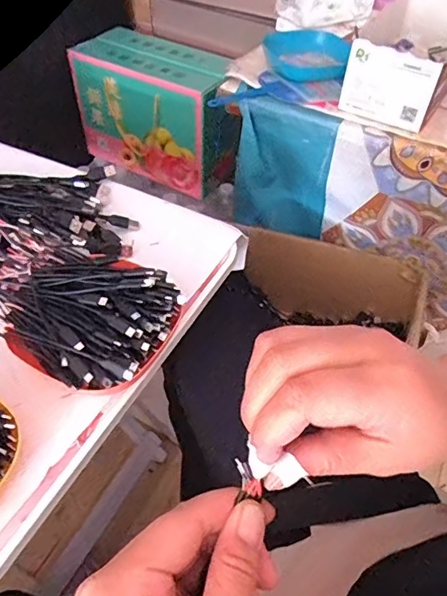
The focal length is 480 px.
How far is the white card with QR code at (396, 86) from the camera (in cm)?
63.8
